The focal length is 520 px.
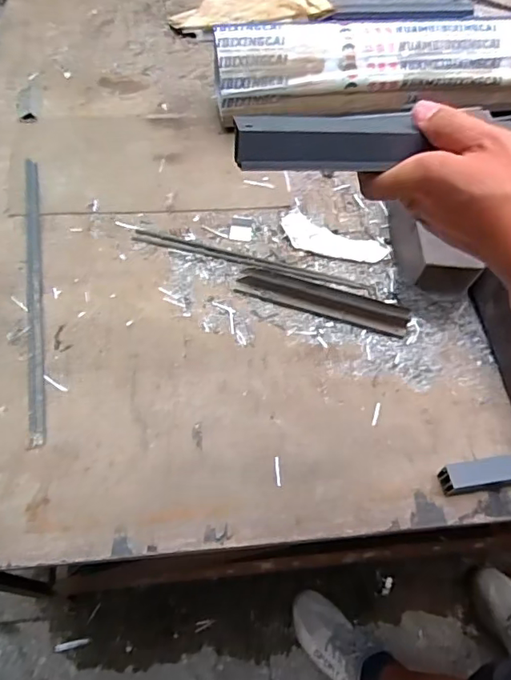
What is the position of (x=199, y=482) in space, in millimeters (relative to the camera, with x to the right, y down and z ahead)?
(-60, 155, 569)

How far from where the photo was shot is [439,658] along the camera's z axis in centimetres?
110.1

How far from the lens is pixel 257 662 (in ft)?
3.583

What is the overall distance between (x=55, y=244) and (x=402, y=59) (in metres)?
0.594

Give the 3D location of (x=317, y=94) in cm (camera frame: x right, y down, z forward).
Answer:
(9.6, -38.0, 81.1)

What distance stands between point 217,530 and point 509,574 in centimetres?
95.1

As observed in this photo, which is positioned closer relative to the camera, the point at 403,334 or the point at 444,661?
the point at 403,334

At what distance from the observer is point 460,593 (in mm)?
1165

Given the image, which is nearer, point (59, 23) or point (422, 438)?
point (422, 438)

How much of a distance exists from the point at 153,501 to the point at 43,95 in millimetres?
706

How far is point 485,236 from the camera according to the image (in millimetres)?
329

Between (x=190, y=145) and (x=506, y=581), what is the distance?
1.110 metres

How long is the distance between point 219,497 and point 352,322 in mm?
288

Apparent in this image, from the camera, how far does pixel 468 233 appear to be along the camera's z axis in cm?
34.0

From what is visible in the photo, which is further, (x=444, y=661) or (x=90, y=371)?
(x=444, y=661)

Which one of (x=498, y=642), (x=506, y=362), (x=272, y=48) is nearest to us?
(x=506, y=362)

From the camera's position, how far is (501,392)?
65.4 centimetres

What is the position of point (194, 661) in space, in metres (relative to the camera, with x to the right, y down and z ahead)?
(-0.127, 0.667, 1.087)

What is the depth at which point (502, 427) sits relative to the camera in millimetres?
625

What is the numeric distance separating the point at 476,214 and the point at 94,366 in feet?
1.522

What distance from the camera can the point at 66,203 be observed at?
29.84 inches

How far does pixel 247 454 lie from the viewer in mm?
590

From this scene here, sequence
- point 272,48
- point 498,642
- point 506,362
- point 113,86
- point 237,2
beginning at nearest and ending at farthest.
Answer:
point 506,362 < point 272,48 < point 113,86 < point 237,2 < point 498,642
